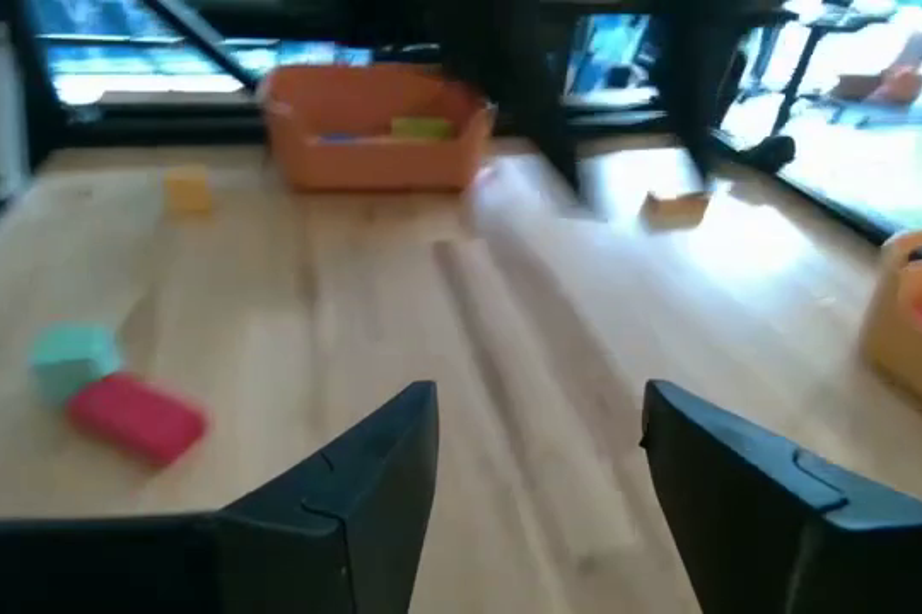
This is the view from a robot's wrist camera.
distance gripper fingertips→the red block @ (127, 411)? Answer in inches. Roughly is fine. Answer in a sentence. The gap from the gripper tips to the red block @ (127, 411) is around 10 inches.
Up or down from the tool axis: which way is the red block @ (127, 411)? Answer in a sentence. In the end effector's frame, the vertical direction toward the red block @ (127, 411) is down.
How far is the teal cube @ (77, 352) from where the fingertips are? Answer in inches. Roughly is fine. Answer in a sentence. From the end effector fingertips to the teal cube @ (77, 352) it is 11 inches.
